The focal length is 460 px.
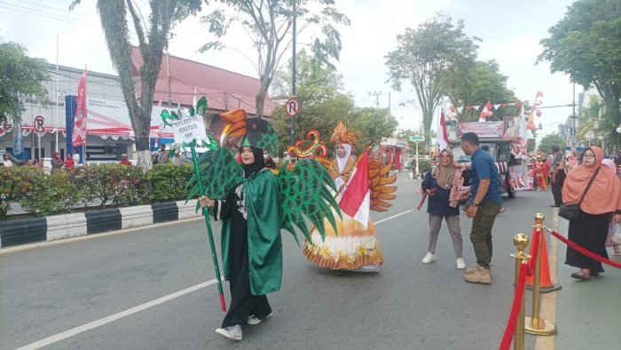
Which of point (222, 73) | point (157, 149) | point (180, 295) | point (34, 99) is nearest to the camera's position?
point (180, 295)

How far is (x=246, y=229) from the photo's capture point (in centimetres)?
388

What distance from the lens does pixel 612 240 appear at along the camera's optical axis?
20.8 ft

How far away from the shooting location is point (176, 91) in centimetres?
2925

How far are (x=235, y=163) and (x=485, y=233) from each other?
311 centimetres

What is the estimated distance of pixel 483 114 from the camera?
80.4ft

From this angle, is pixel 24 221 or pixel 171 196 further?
pixel 171 196

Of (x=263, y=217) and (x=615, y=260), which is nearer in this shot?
(x=263, y=217)

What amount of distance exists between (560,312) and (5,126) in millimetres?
21212

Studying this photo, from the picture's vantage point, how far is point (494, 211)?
17.7ft

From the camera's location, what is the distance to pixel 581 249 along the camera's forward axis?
4406 millimetres

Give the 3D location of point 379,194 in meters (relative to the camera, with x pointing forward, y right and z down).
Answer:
(5.81, 0.86, 0.25)

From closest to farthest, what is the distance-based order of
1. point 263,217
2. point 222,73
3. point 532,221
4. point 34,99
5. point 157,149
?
point 263,217, point 532,221, point 34,99, point 157,149, point 222,73

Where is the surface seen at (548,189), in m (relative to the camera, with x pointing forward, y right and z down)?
(21.28, 10.92, 0.67)

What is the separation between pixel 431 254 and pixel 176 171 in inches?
278

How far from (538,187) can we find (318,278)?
18.7 m

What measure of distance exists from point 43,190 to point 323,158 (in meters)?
5.50

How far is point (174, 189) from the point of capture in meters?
11.3

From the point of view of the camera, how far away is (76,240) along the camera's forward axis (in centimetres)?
804

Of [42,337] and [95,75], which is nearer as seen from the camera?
[42,337]

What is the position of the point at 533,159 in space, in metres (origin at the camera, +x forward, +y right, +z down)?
(25.64, 12.32, -0.86)

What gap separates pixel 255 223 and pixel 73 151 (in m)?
20.5

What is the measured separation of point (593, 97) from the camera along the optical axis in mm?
53250
